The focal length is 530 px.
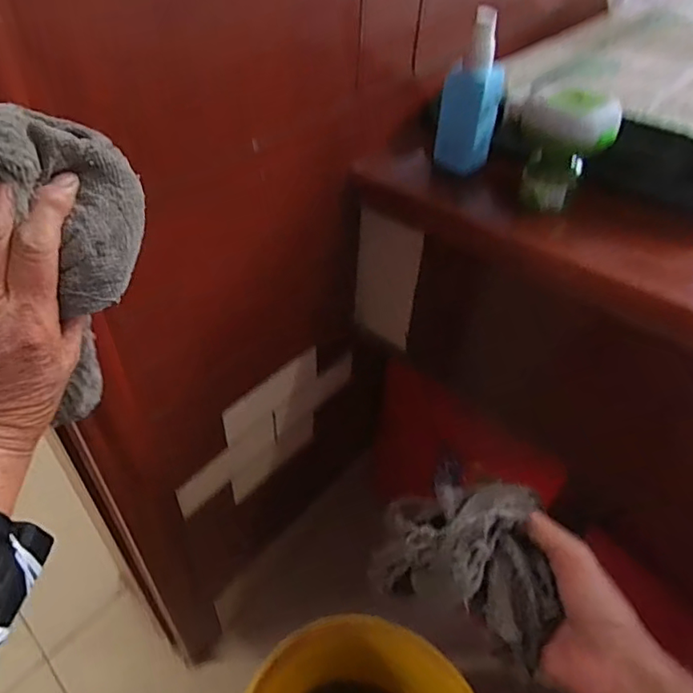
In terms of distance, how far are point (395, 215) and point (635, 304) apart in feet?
0.680

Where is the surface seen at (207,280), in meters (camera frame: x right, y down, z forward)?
(-0.120, -0.057, 0.439)

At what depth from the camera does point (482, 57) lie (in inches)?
17.08

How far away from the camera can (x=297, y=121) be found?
42.3 cm

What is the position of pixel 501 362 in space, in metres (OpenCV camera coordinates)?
(0.178, 0.016, 0.674)

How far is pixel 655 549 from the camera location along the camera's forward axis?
0.617m

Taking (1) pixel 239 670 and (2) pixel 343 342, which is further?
(1) pixel 239 670

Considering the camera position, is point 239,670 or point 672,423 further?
point 239,670

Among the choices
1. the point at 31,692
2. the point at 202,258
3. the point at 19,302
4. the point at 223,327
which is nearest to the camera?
the point at 19,302

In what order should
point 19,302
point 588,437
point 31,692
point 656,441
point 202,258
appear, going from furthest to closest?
1. point 31,692
2. point 588,437
3. point 656,441
4. point 202,258
5. point 19,302

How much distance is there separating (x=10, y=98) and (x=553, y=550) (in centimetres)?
40.9

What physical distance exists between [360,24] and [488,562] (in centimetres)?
40.1

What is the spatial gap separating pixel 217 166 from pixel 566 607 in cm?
38.3

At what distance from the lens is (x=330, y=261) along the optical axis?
55.0 centimetres

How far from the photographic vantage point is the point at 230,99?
37.9 centimetres

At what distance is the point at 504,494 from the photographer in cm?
37.3

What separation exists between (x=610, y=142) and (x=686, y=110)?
0.334 feet

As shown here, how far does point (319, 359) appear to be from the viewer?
627 mm

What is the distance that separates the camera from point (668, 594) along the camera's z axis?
0.642 m

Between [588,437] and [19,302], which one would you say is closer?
[19,302]

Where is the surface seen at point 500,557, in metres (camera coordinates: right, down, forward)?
(0.094, 0.132, 0.364)

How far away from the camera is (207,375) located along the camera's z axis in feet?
1.605

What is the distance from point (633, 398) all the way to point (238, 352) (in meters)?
0.372
